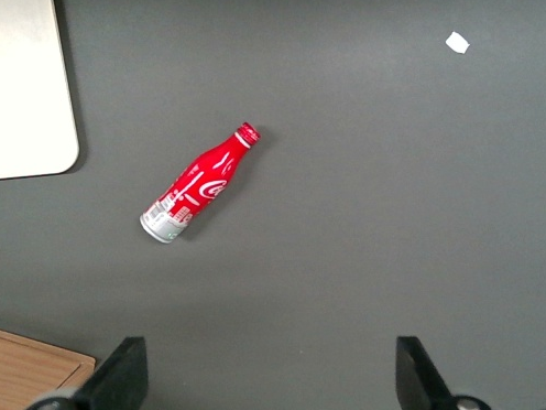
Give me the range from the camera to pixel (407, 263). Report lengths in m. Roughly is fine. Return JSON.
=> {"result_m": 0.59}
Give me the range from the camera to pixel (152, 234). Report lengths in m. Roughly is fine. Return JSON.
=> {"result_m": 0.54}
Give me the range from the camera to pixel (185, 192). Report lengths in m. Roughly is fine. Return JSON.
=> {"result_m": 0.52}
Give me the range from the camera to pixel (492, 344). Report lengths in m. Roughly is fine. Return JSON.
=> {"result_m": 0.60}
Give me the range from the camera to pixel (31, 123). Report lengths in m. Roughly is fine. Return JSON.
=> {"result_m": 0.58}
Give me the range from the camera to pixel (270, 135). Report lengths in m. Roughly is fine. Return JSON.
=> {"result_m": 0.57}
